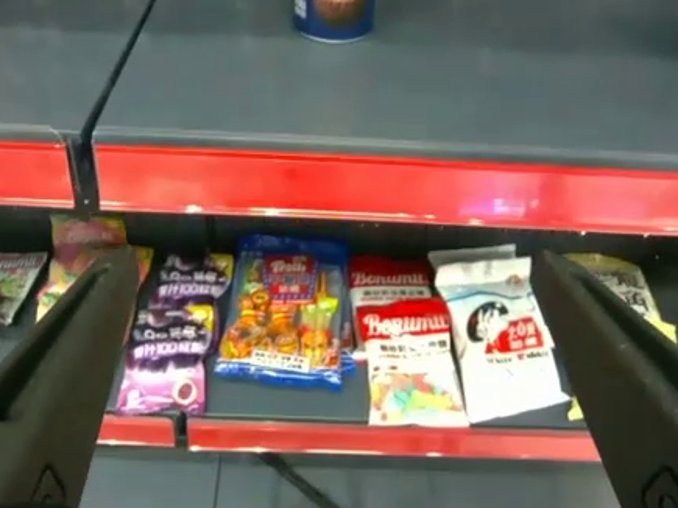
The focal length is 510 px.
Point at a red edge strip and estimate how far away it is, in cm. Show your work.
Location: (156, 179)
Endpoints: (446, 223), (448, 161)
Size in pixels = sqrt((448 - 446)**2 + (223 - 161)**2) = 62 px
True size ~ 3.9 cm
Depth = focal length * true size / size in pixels = 510 * 3.9 / 62 = 32.1 cm
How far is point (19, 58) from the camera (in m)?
0.368
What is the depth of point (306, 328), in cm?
67.3
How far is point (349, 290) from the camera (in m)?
0.733
